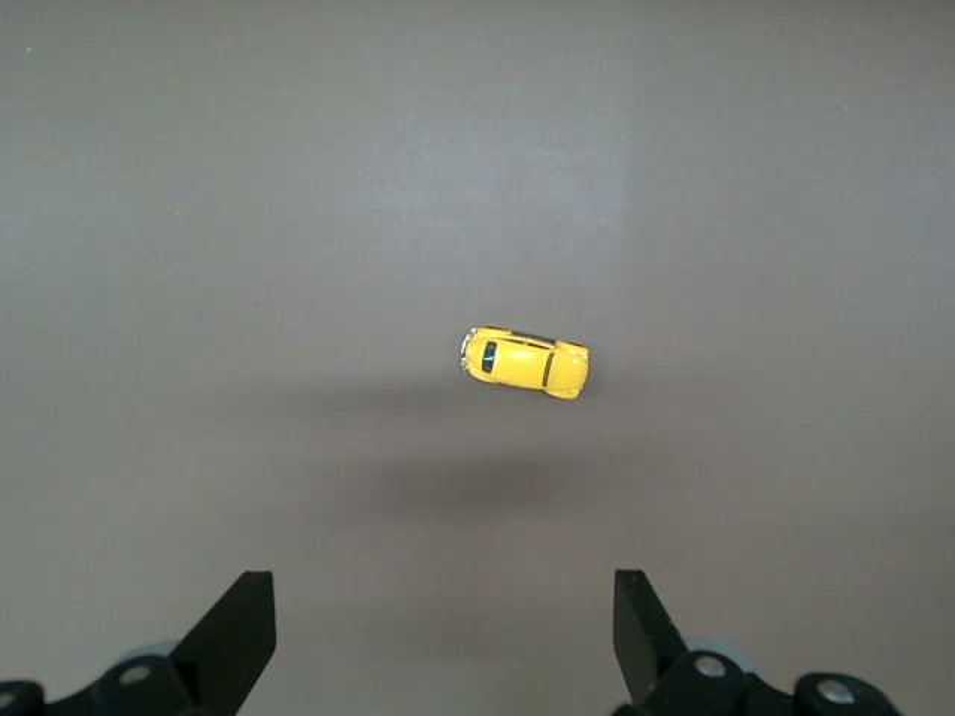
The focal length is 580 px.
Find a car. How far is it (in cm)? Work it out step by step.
Location: (521, 360)
Edge pixels: (461, 348), (586, 375)
Span in pixels = sqrt((586 - 461)^2 + (375 - 348)^2) = 128 px
True span ≈ 10.8 cm
Depth = focal length * true span / span in pixels = 580 * 10.8 / 128 = 48.9 cm
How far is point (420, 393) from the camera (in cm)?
51.5
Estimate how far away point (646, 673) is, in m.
0.120
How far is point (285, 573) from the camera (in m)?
0.540
